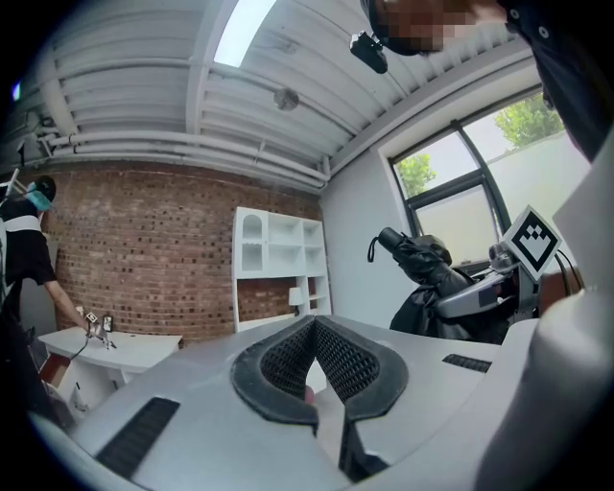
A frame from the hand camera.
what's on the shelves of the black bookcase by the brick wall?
the bookcase by the brick wall is actually white, and there's a small lamp with a pale shade by its lower shelves.

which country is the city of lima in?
peru

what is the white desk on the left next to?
the brick wall

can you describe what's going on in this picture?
it's a fisheye view past a gripper into a room with a brick wall, a white shelf unit and big windows. one person is reaching toward a white desk on the left, and another person wearing head-mounted gear leans in at the top right. a black folded umbrella is held up on the right near a device with a black and white marker.

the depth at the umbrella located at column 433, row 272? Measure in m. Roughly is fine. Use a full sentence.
The camera is separated from the umbrella located at column 433, row 272 by 0.2 m.

